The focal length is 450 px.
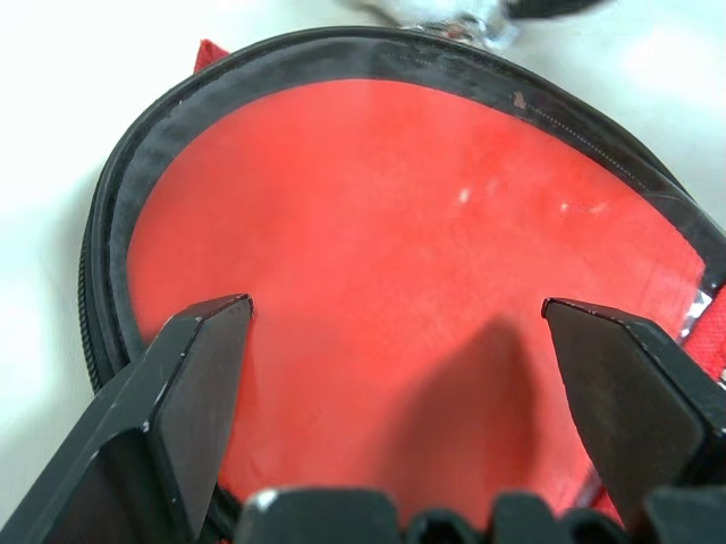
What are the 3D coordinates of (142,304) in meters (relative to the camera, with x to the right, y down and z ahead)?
(-0.048, 0.007, 0.096)

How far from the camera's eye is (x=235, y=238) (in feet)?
0.369

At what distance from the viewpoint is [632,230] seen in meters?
0.134

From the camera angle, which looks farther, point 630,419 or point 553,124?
point 553,124

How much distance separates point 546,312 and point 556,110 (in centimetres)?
8.3

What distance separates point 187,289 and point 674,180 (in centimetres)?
15.1

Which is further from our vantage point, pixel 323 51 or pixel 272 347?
pixel 323 51

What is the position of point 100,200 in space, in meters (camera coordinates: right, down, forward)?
(-0.061, -0.017, 0.102)

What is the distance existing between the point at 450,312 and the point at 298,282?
0.039 meters

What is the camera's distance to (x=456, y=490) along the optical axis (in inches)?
3.68

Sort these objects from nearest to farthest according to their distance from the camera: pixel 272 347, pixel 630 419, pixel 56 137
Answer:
1. pixel 630 419
2. pixel 272 347
3. pixel 56 137

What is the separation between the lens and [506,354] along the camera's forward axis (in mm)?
109

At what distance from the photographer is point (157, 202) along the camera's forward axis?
0.365ft

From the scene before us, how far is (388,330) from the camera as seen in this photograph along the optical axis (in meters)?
0.108

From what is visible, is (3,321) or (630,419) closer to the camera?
(630,419)

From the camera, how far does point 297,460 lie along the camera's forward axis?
0.298 feet

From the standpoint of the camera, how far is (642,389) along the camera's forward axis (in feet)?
0.226

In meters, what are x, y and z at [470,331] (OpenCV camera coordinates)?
(0.027, 0.014, 0.111)

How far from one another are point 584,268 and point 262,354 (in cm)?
9.3

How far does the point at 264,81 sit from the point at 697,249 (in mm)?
139

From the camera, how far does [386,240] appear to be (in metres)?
0.123

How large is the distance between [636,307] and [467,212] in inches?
2.10

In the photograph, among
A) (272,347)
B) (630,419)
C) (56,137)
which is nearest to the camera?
(630,419)
